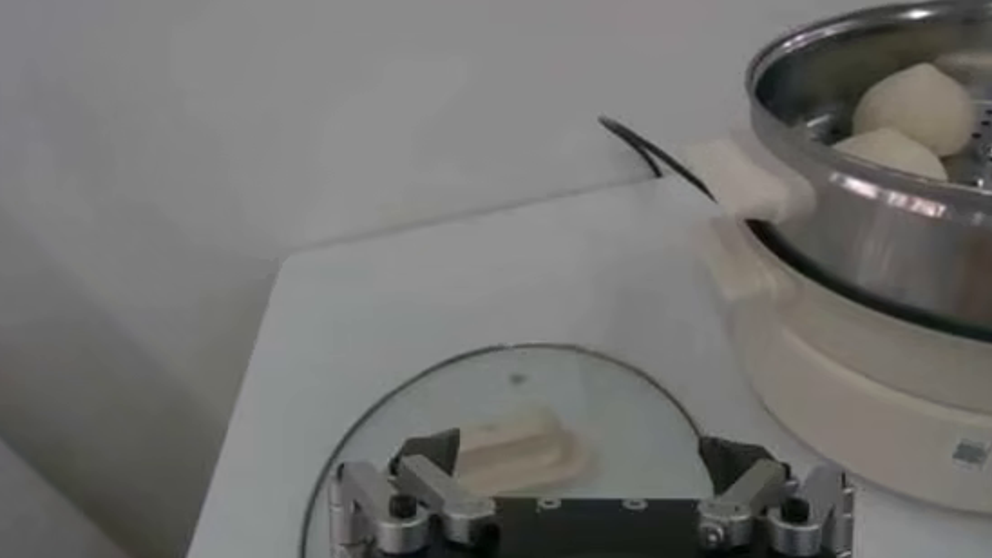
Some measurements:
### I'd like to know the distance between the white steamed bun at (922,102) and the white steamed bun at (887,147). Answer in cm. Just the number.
7.6

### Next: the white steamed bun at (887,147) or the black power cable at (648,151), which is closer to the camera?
white steamed bun

